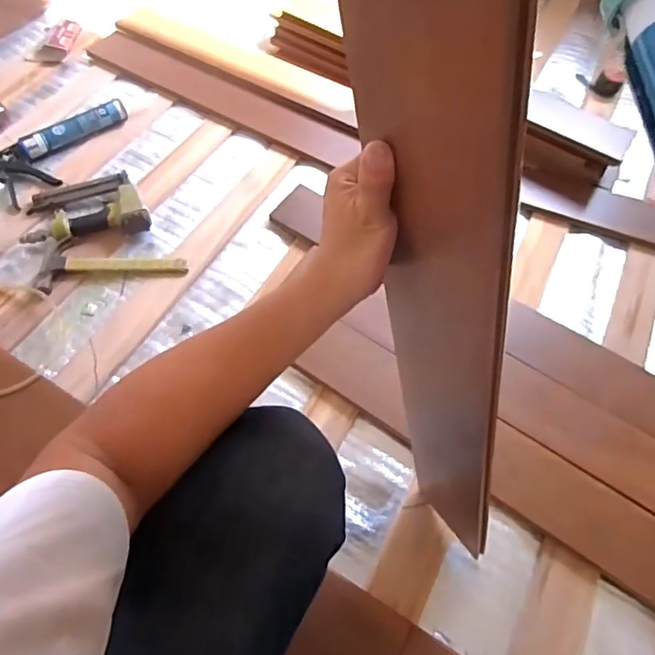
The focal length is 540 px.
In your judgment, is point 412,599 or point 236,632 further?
point 412,599

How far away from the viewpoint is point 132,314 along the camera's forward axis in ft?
3.381

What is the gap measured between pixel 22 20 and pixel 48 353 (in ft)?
3.923

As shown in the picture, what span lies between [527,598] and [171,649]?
2.173 feet

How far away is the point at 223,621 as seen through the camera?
41.9cm

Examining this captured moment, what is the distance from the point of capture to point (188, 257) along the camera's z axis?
109.4 centimetres

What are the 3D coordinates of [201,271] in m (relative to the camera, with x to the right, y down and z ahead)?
(-0.274, -0.124, 1.102)

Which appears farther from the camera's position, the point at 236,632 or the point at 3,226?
the point at 3,226

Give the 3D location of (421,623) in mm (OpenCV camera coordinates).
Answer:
(128, 429, 872)

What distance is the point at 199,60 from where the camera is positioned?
57.98 inches

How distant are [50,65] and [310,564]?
1.546 metres

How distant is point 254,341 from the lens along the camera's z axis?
0.414m

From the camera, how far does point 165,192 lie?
119.7 cm

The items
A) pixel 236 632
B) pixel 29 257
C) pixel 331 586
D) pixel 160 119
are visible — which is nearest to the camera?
pixel 236 632

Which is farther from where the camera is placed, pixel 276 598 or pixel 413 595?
pixel 413 595

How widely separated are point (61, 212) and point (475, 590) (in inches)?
40.75

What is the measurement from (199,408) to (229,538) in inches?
3.80

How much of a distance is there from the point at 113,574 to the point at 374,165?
0.297 metres

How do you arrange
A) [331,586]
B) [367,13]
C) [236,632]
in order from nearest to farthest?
[367,13]
[236,632]
[331,586]

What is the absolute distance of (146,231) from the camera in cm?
113.5

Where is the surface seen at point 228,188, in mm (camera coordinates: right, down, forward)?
(-243, -335, 1230)

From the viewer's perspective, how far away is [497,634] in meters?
0.886

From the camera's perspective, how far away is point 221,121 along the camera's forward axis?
4.430ft
